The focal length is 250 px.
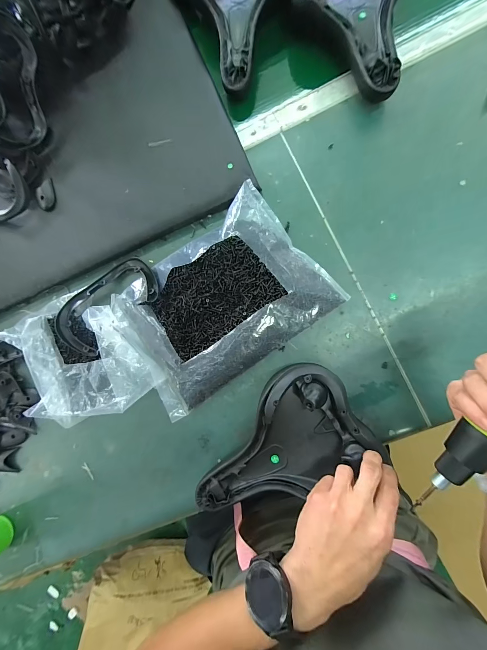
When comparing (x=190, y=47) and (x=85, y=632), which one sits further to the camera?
(x=85, y=632)

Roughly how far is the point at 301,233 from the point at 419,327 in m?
0.22

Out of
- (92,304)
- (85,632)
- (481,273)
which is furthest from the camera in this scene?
(85,632)

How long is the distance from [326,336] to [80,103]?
60.4cm

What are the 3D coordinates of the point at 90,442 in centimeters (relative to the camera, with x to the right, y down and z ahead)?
(-25.8, 19.8, 43.0)

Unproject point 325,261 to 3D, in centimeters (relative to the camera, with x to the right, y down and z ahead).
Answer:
(12.6, -9.8, 39.0)

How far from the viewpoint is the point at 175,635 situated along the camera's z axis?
0.26 m

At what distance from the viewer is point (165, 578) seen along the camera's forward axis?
0.89 meters

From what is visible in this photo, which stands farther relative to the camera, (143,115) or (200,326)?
(143,115)

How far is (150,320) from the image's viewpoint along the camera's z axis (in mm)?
405

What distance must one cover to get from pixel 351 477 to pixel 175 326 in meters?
0.30

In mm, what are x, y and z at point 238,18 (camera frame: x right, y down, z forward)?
(-8, -496, 412)

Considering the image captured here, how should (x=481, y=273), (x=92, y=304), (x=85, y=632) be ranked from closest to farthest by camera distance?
(x=481, y=273) < (x=92, y=304) < (x=85, y=632)

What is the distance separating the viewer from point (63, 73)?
0.47 metres

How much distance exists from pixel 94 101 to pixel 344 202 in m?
0.48

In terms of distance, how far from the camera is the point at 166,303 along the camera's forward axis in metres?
0.42

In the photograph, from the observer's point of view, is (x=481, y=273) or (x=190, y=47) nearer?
(x=481, y=273)

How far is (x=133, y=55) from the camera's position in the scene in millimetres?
468

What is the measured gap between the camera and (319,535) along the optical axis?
0.25 meters

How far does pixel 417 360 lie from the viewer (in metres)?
0.36

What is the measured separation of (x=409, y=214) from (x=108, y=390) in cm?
52.9

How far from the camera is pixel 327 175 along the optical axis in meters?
0.40

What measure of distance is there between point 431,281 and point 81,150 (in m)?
0.62
